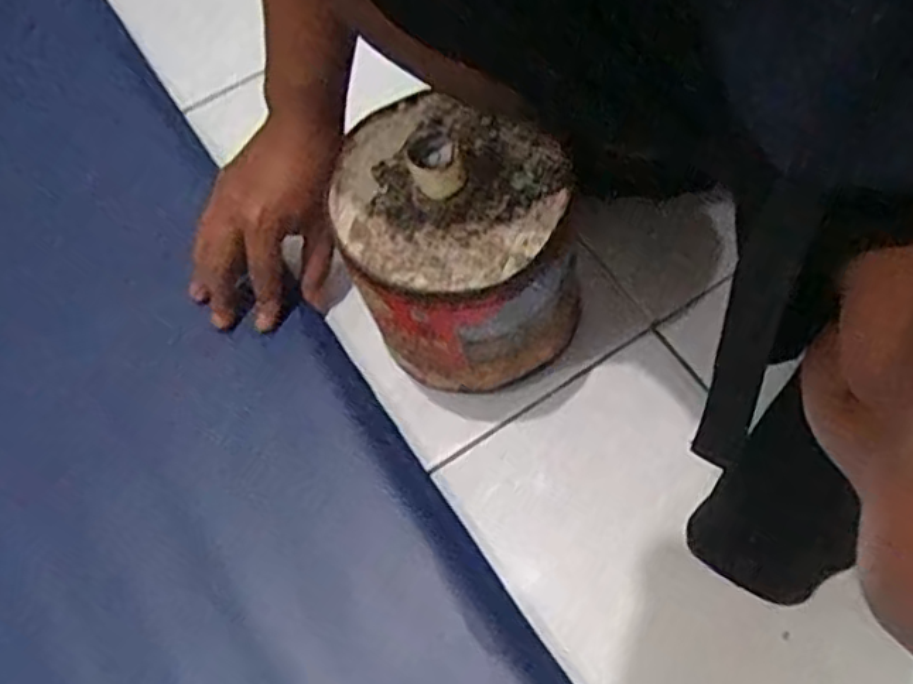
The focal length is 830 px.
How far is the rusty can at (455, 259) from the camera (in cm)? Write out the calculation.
Endpoints: (442, 93), (444, 392)
True size ~ 19.9 cm
Size in the image = sqrt((444 - 442)**2 + (392 - 93)**2) = 299 px
Depth = focal length * true size / size in the image = 830 * 19.9 / 299 = 55.2 cm
